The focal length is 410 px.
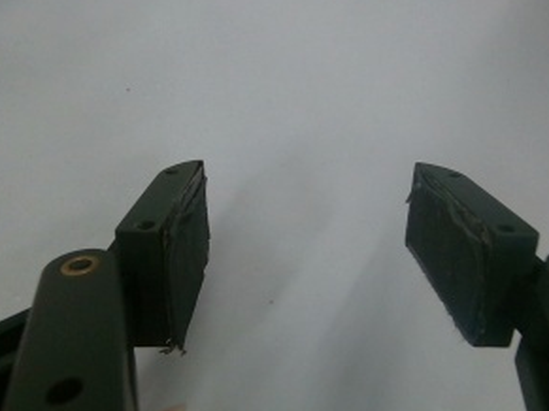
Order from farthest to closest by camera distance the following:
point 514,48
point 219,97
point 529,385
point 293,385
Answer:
point 514,48 → point 219,97 → point 293,385 → point 529,385

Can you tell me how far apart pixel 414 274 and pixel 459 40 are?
11.3cm

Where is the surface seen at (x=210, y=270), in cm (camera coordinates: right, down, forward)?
(-2.0, 2.0, 12.9)

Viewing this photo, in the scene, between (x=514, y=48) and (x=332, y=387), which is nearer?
(x=332, y=387)

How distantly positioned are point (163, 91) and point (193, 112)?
0.01 metres

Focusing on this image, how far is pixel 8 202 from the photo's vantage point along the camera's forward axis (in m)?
0.12

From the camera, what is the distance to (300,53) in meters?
0.16

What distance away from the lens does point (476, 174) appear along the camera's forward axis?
164 mm

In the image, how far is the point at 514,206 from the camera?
163 mm

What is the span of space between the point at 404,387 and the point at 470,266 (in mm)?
69

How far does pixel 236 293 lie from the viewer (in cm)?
12.9

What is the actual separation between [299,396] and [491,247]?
3.06 inches

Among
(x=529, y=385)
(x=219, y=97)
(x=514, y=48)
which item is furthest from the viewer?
(x=514, y=48)

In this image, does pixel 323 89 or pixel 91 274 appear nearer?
pixel 91 274

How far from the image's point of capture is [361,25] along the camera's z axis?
0.17m

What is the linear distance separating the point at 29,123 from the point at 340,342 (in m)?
0.12

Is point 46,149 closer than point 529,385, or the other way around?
point 529,385

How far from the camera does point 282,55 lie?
15.9 centimetres

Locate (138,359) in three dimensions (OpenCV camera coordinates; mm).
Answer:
(-38, 44, 117)

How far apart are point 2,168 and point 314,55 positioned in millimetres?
116

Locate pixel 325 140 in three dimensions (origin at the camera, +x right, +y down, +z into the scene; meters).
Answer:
(0.019, -0.024, 0.152)

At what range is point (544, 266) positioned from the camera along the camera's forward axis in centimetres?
7.3

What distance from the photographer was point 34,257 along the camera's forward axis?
0.12 m
